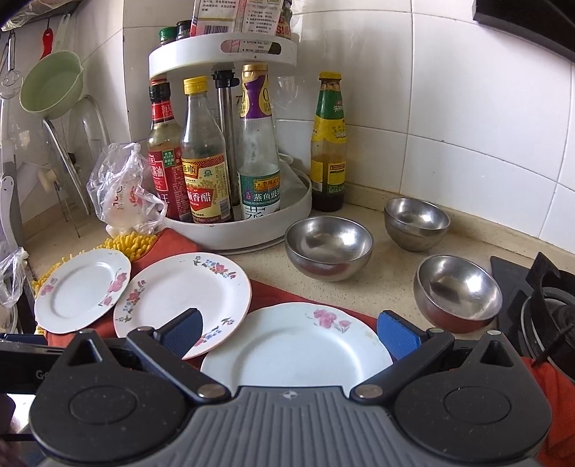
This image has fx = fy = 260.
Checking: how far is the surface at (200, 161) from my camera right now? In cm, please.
31.9
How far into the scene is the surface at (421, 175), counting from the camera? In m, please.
0.455
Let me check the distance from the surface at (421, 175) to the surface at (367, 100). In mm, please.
176
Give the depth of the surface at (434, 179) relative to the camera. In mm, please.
444
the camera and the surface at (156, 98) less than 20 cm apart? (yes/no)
no
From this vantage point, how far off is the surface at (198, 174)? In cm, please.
32.9
